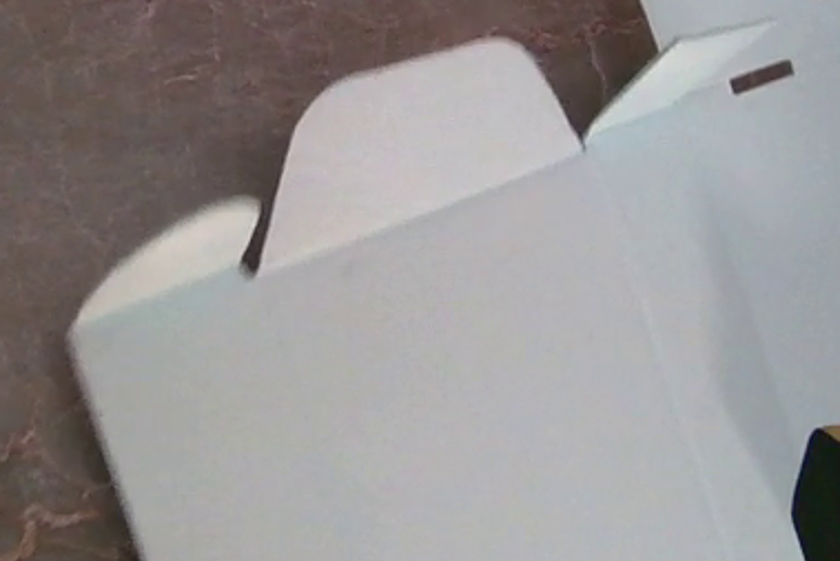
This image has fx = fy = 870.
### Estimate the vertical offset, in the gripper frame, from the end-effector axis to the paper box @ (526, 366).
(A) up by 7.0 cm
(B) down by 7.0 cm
B

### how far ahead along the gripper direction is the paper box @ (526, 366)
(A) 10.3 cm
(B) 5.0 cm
A

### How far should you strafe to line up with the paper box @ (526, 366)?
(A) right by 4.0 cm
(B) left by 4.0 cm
A

